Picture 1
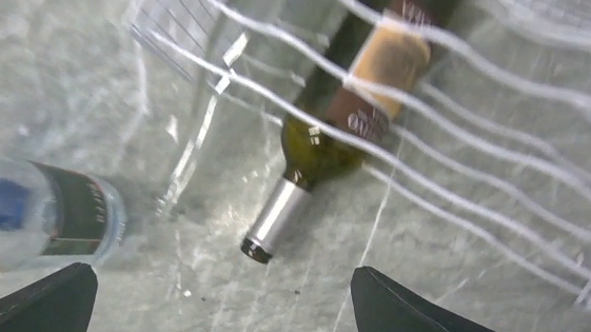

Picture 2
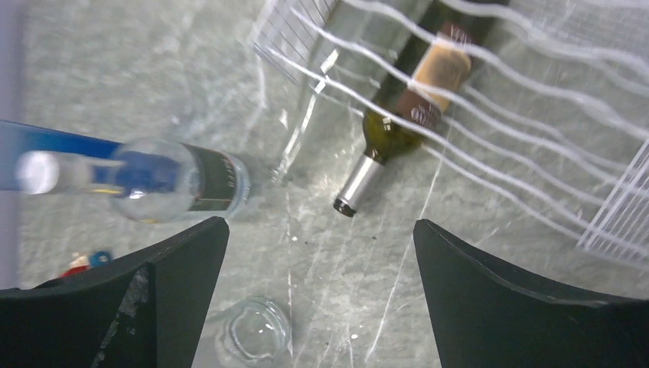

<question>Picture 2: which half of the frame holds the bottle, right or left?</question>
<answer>left</answer>
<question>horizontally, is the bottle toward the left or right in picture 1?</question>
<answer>left</answer>
